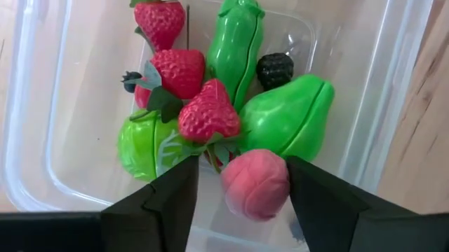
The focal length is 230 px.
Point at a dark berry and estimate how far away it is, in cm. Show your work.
Pixel: (273, 68)
Opposite edges: (257, 75), (293, 63)
Span in the image = sqrt((293 - 257)**2 + (75 - 63)**2) = 38 px
Physical span ~ 2.3 cm
Depth = focal length * physical span / span in the image = 230 * 2.3 / 38 = 13.9 cm
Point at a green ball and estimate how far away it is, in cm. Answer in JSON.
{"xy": [144, 146], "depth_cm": 12.4}
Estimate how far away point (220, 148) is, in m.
0.12
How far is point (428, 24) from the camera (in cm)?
14.5
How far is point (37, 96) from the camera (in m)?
0.18
